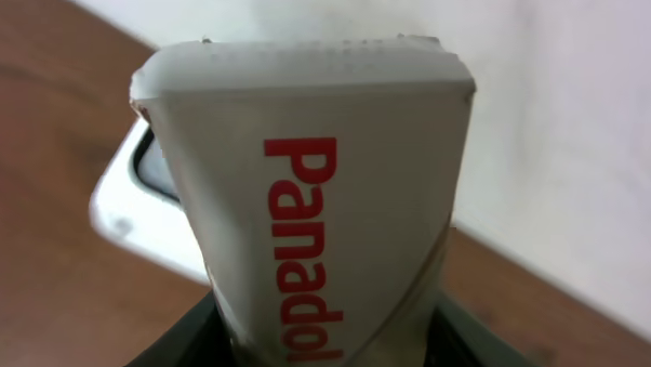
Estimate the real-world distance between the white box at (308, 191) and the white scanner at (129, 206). 15.7 centimetres
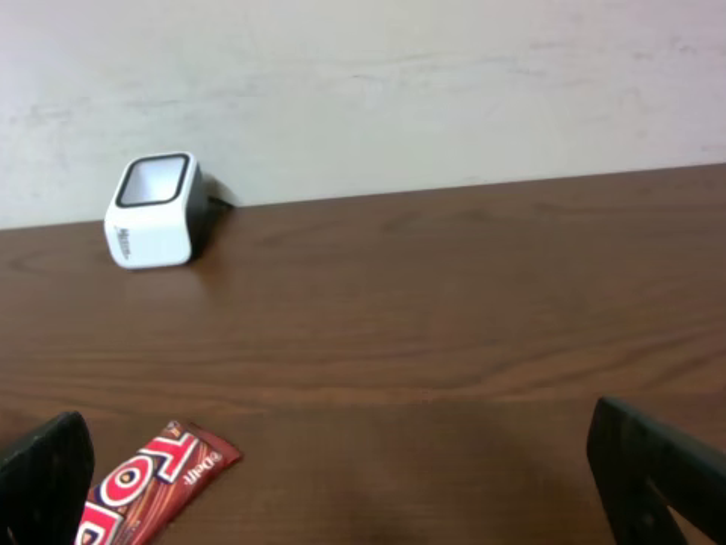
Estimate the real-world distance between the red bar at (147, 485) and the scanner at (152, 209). 28.9 centimetres
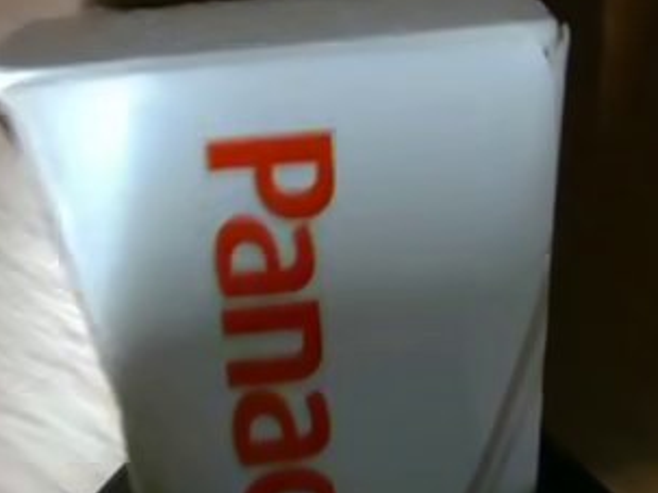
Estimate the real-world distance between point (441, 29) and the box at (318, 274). 2.5 centimetres
